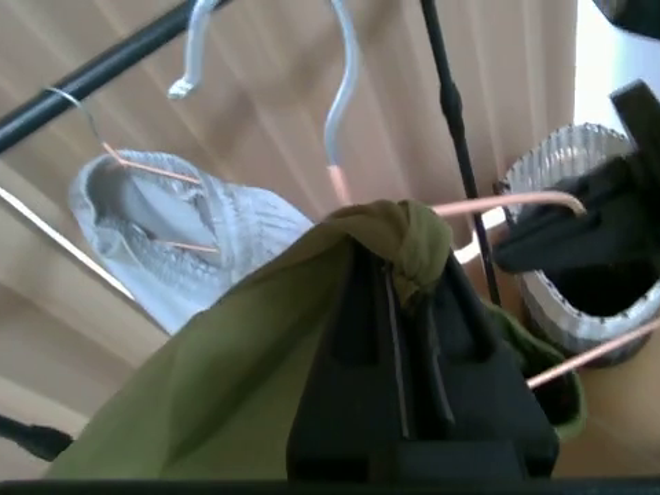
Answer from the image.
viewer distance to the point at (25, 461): 31.3 inches.
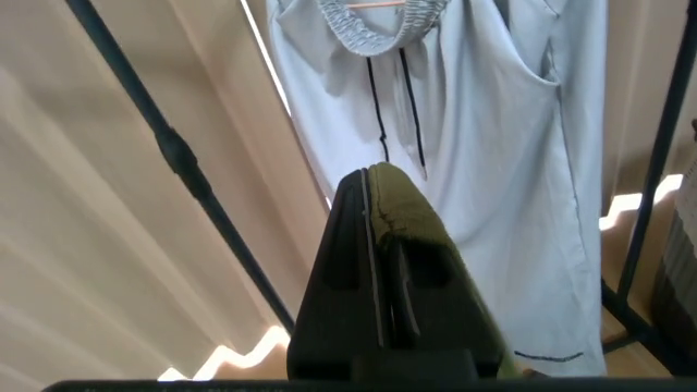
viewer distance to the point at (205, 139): 26.1 inches.
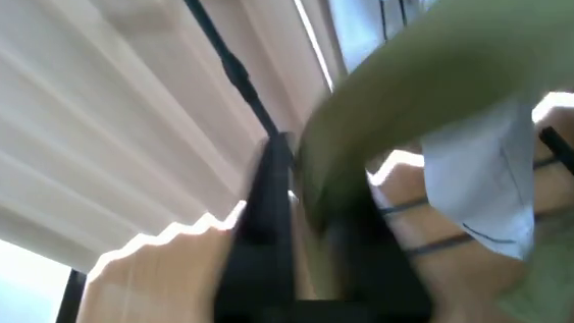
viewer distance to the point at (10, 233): 46.4 inches.
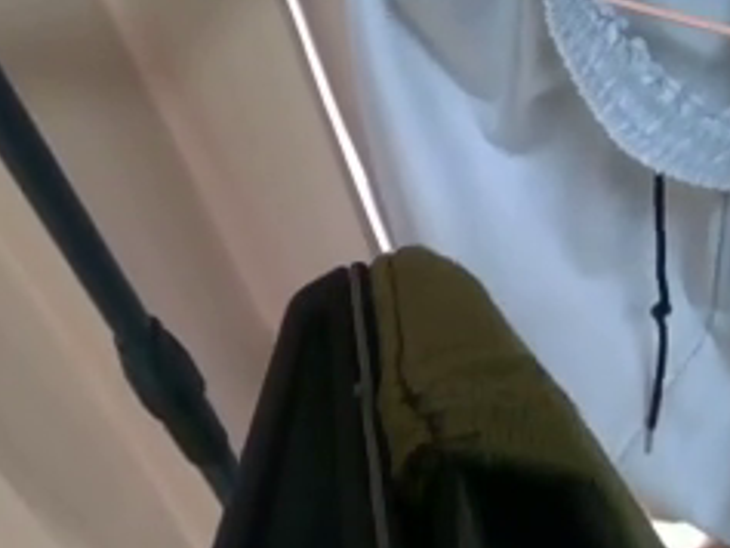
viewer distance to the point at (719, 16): 17.8 inches.
